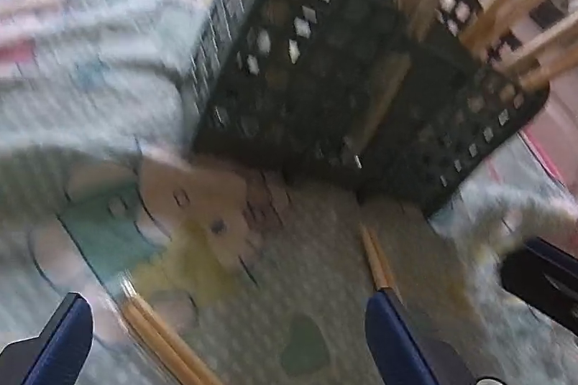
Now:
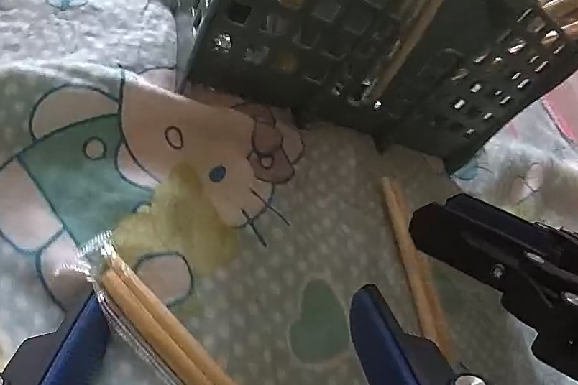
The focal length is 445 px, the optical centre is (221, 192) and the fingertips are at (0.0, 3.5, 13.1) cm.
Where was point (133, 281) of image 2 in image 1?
[148, 312]
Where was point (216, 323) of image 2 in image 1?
[217, 347]
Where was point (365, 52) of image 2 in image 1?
[341, 121]
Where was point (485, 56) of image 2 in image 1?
[450, 116]
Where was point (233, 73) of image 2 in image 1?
[230, 143]
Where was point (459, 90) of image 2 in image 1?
[429, 147]
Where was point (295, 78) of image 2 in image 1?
[282, 145]
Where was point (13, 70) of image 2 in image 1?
[52, 146]
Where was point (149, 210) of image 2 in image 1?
[160, 257]
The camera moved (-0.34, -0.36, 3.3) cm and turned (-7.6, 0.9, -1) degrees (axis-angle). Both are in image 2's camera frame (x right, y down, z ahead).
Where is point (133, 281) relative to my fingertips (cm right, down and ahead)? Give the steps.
In image 1: (148, 312)
Lens distortion: too large to triangulate
Depth by eye ≈ 12.0 cm
Right of the camera ≈ -2.5 cm
Down from the camera ≈ 2.5 cm
Offset = (right, down, depth) − fingertips = (-2.5, 2.5, 12.0) − (0.0, 3.5, 13.1) = (-2.5, -1.0, -1.1) cm
Would closing now pinch that exact spot? maybe
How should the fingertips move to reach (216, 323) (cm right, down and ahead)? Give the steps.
In image 1: (217, 347)
Lens distortion: too large to triangulate
Depth by eye ≈ 12.5 cm
Right of the camera = (x − centre x) × depth / focal length = (216 − 221) × 12.5 / 445 = -0.1 cm
Down from the camera = (y − centre y) × depth / focal length = (323 − 192) × 12.5 / 445 = 3.7 cm
Offset = (right, down, depth) − fingertips = (-0.1, 3.7, 12.5) − (0.0, 3.5, 13.1) = (-0.1, 0.2, -0.6) cm
Would closing now pinch that exact spot? yes
